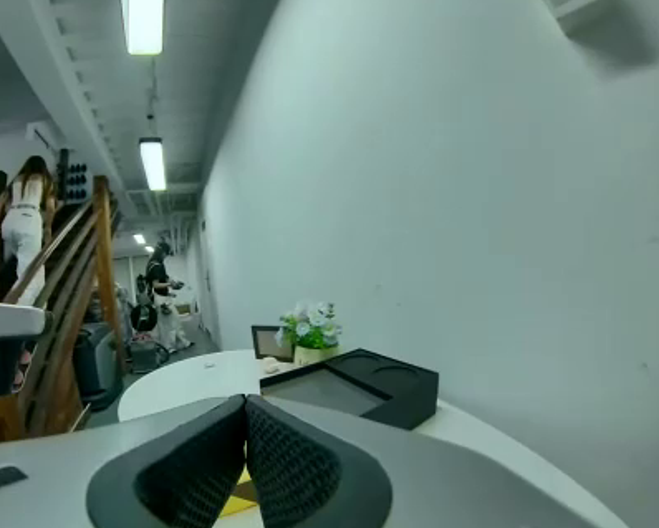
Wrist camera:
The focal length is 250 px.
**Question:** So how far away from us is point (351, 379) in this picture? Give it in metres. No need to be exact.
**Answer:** ~0.44 metres.

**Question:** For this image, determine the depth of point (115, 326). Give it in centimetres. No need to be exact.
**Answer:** ~187 centimetres.

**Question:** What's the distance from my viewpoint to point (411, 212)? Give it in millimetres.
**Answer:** ~525 millimetres.

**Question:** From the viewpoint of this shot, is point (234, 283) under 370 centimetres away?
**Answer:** Yes.

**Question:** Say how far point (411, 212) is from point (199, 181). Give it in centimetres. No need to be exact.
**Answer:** ~332 centimetres.

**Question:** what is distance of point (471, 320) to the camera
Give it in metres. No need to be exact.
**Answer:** ~0.43 metres.

